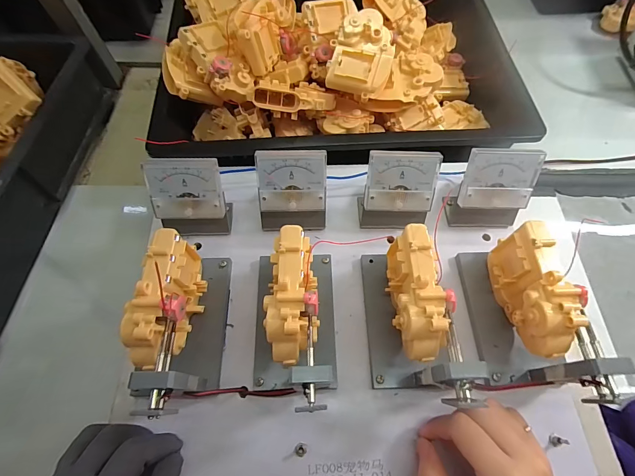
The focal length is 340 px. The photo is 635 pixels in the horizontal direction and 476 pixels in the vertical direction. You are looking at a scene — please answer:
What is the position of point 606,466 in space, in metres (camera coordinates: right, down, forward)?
(0.223, 0.176, 0.259)

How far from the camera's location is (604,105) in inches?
21.74

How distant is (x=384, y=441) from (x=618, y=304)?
331mm

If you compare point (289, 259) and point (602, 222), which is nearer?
point (289, 259)

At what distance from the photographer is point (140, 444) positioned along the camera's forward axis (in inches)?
9.03

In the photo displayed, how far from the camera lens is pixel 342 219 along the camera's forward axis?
35.8cm

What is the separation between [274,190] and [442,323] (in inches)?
7.21

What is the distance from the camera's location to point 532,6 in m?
0.63

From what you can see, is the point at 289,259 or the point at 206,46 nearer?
the point at 289,259

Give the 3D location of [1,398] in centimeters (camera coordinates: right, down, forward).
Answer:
(-32.6, 16.6, 34.7)

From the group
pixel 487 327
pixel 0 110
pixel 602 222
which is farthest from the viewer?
pixel 602 222

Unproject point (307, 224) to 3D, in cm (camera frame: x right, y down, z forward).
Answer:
(-1.0, -1.4, 34.3)

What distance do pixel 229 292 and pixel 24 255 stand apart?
0.836 ft

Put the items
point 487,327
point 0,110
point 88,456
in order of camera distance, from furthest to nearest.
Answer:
point 0,110
point 487,327
point 88,456

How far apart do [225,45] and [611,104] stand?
1.997 ft

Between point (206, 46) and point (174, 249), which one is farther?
point (206, 46)

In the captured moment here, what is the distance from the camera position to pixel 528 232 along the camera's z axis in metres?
0.26

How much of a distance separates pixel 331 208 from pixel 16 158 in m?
0.33

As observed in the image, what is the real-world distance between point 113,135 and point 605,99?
2.584 ft

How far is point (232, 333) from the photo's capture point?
0.993 feet

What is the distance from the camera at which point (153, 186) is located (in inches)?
11.88

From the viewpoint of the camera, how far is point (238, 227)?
1.154 feet

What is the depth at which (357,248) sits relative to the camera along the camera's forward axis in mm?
343
